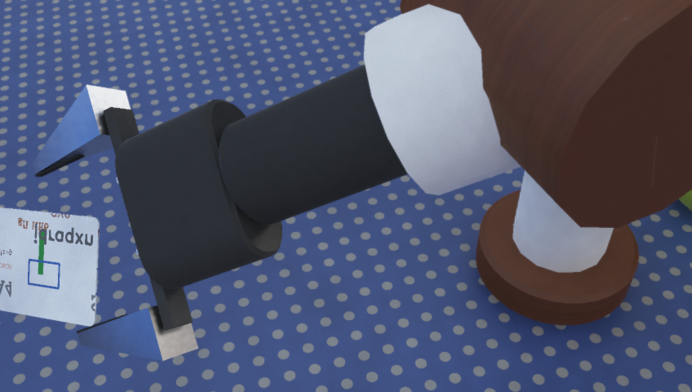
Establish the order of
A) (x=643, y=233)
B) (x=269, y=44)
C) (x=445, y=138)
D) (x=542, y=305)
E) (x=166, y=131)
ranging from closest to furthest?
1. (x=445, y=138)
2. (x=166, y=131)
3. (x=542, y=305)
4. (x=643, y=233)
5. (x=269, y=44)

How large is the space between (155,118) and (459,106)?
553 millimetres

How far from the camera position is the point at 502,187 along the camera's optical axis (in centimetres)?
67.5

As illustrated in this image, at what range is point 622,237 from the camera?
1.911 ft

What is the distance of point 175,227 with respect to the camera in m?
0.322

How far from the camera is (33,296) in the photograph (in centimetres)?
38.2

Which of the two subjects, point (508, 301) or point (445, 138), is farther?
point (508, 301)

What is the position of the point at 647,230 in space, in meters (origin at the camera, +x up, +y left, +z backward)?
(-0.030, -0.257, -0.634)

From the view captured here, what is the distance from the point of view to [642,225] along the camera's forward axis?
63.8cm

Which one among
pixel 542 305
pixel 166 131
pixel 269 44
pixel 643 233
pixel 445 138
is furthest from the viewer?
pixel 269 44

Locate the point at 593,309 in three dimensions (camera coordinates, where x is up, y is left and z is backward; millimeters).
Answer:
(-84, -183, -551)

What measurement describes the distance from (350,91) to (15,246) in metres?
0.211

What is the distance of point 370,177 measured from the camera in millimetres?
294

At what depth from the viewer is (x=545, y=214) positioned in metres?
0.528

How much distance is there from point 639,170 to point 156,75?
0.649m

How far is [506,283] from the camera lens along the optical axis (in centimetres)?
56.0

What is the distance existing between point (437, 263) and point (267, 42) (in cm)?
37.0

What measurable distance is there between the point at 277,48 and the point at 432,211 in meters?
0.302

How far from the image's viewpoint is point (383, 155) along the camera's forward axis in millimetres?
284

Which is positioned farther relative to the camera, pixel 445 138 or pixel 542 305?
pixel 542 305

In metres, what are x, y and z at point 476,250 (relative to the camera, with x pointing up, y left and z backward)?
(-0.044, -0.106, -0.604)

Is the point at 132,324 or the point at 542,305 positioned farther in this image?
the point at 542,305

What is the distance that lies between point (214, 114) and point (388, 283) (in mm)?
310
